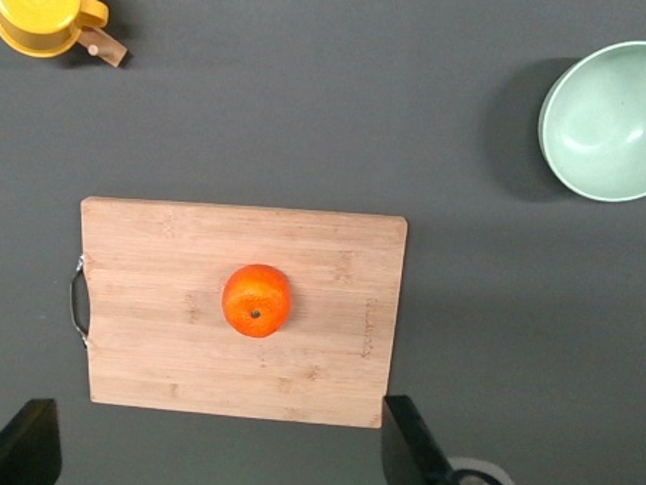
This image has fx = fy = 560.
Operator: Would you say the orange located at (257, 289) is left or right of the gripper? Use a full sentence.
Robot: Measured against the claw, the orange located at (257, 289) lies right.
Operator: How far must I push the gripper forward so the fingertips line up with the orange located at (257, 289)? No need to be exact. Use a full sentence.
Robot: Projected onto the approach axis, the distance from the fingertips to the orange located at (257, 289) comes to 36 centimeters.
